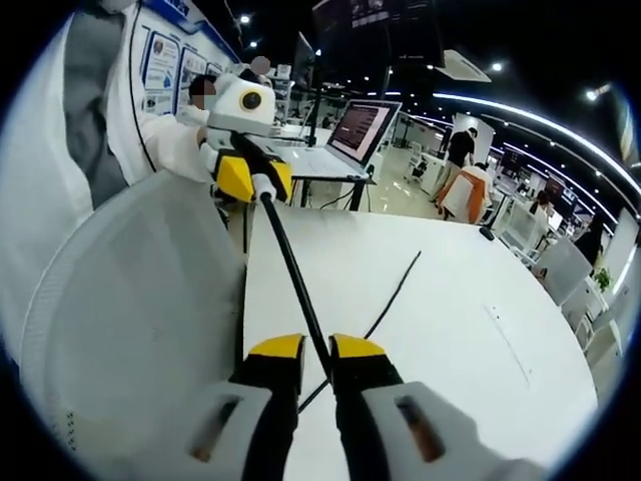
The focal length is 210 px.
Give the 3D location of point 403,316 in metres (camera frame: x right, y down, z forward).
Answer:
(0.161, 0.146, 0.372)

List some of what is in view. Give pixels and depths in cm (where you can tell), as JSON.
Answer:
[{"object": "cable", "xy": [297, 276]}, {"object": "gland", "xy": [262, 186], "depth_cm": 16.1}]

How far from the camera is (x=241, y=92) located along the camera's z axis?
179 mm

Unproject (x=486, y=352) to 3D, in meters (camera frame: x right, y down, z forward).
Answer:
(0.353, 0.237, 0.297)

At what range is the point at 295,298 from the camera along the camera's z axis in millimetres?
373

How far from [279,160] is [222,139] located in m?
0.069

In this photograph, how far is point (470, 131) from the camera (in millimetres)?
2315

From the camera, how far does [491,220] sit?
6.995ft

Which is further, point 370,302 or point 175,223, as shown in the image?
point 370,302

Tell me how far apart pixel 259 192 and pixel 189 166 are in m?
0.173

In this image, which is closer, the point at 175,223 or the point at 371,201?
the point at 175,223

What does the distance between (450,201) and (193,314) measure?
2709mm

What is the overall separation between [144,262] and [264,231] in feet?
1.165

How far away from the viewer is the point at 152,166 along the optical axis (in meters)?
0.227

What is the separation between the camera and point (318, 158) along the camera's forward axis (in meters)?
0.664

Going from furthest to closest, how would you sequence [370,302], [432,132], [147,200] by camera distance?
[432,132]
[370,302]
[147,200]

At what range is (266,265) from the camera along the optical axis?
430mm

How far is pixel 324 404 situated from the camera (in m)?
0.221
